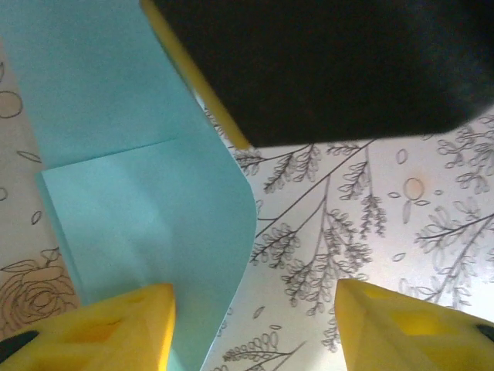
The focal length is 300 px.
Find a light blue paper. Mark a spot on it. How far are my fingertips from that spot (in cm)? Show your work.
Where the fingertips would meet: at (255, 296), depth ≈ 9.4 cm
Light blue paper: at (164, 212), depth ≈ 10.1 cm
Forward = object depth - fingertip depth = 10.1 - 9.4 = 0.7 cm
Right of the fingertips ≈ -3.1 cm
Down from the fingertips ≈ -2.6 cm
Distance = sqrt(forward^2 + right^2 + down^2) = sqrt(0.7^2 + (-3.1)^2 + (-2.6)^2) = 4.1 cm
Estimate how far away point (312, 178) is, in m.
0.113
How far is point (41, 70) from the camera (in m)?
0.098
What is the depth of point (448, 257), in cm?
12.0
